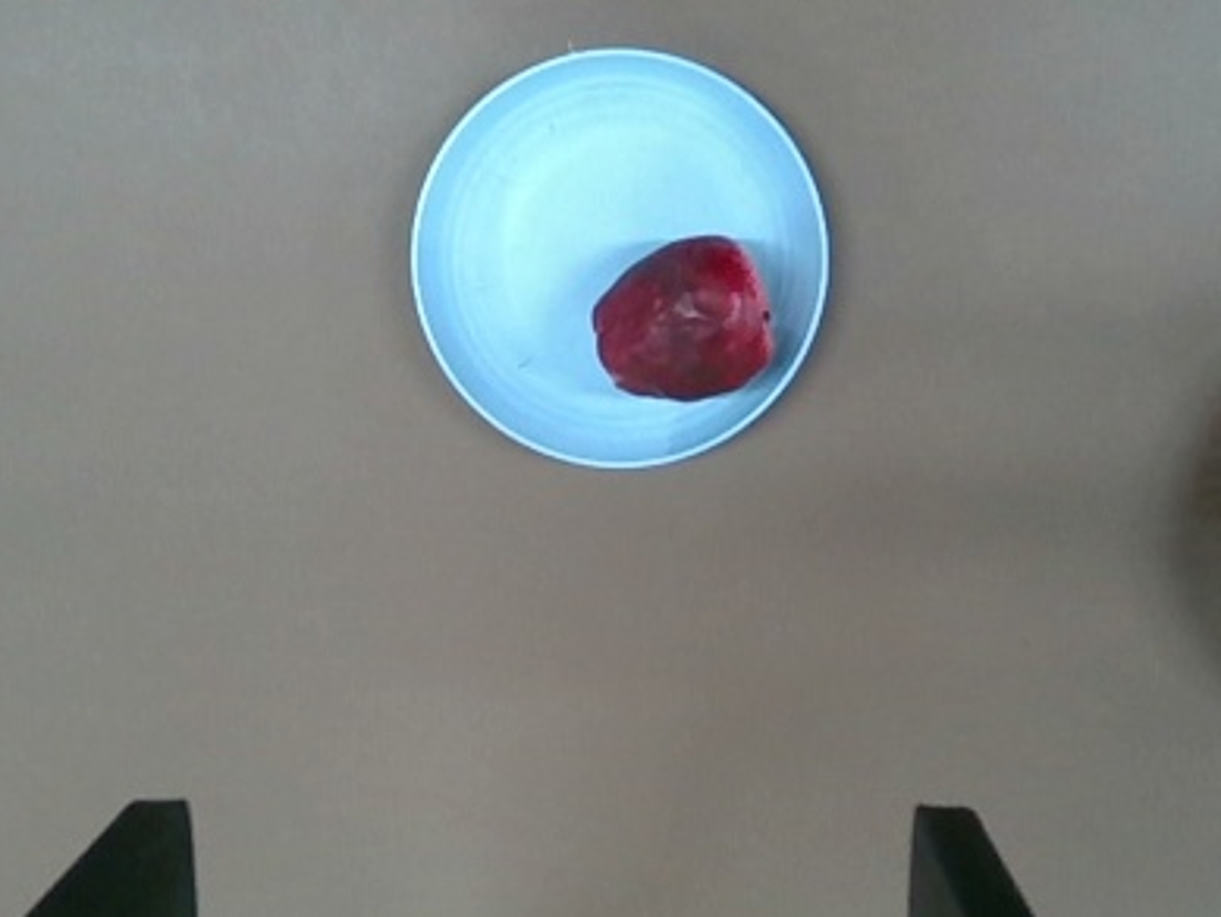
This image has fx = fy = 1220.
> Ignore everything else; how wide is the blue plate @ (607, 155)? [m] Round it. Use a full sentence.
The physical width of the blue plate @ (607, 155) comes out to 0.20m.
